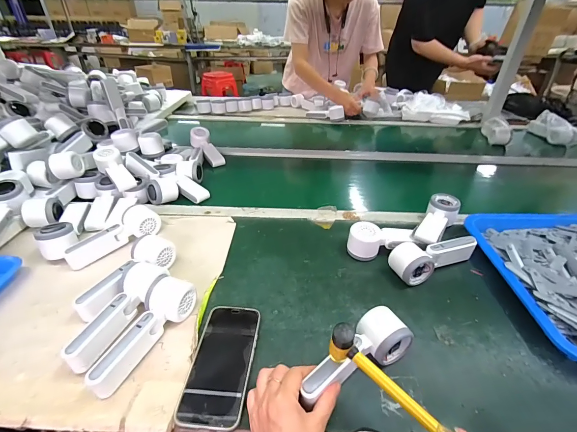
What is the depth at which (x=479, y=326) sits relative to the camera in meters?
0.460

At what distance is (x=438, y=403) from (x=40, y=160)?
0.922 meters

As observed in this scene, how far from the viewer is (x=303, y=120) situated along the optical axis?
131.8 cm

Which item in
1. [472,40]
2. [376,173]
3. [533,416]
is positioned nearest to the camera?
[533,416]

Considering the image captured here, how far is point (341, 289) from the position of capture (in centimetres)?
51.5

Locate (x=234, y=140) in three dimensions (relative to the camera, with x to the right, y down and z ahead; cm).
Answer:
(-34.0, -47.7, 192.0)

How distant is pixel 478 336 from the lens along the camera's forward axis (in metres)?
0.446

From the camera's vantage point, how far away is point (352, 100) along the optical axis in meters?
1.237

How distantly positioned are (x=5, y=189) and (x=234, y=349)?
0.581m

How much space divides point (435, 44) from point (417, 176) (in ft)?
2.363

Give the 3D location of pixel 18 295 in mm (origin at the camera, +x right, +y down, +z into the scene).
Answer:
(-435, 129, 489)

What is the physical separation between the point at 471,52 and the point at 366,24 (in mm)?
733

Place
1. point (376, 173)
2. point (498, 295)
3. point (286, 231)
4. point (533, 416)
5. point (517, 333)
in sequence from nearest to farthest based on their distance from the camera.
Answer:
point (533, 416) → point (517, 333) → point (498, 295) → point (286, 231) → point (376, 173)

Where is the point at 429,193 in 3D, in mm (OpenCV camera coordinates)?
(867, -138, 1868)

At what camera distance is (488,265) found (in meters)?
0.548

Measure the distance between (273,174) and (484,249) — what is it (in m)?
0.666

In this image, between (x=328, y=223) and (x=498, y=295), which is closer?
(x=498, y=295)

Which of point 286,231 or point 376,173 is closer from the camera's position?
point 286,231

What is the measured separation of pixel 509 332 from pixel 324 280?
28.3 cm

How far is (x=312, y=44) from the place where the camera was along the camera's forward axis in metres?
1.385

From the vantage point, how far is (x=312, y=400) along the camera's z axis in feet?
1.118

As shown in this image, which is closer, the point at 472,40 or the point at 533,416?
the point at 533,416

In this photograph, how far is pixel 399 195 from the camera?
206.0 cm
